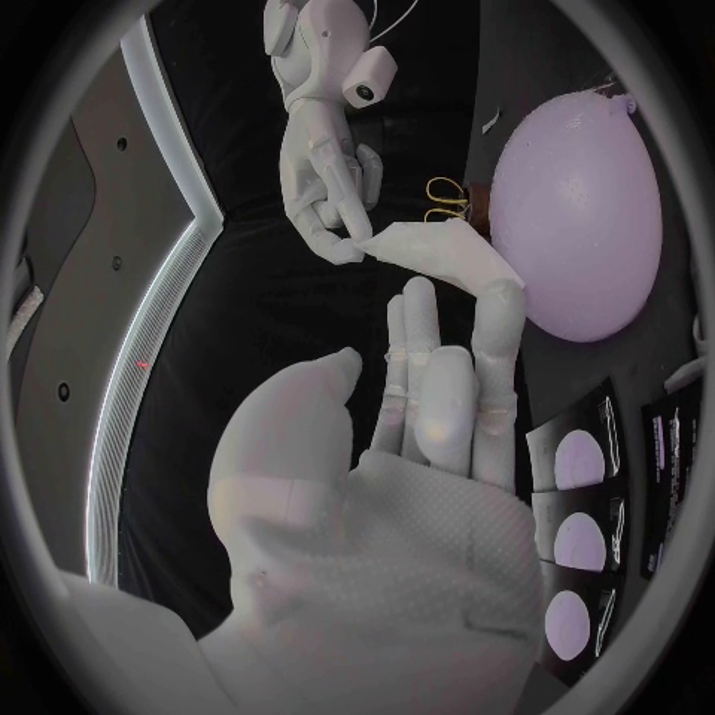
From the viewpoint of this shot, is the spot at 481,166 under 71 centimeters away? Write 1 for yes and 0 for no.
1
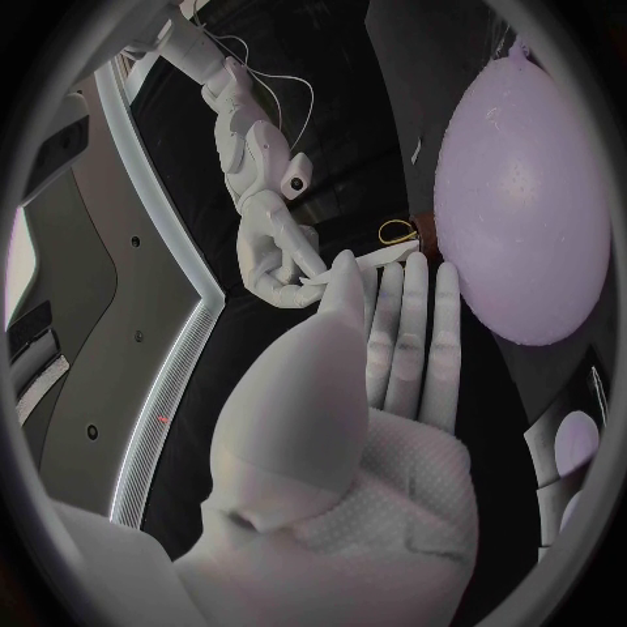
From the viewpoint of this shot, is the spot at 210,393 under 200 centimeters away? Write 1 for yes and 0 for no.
1
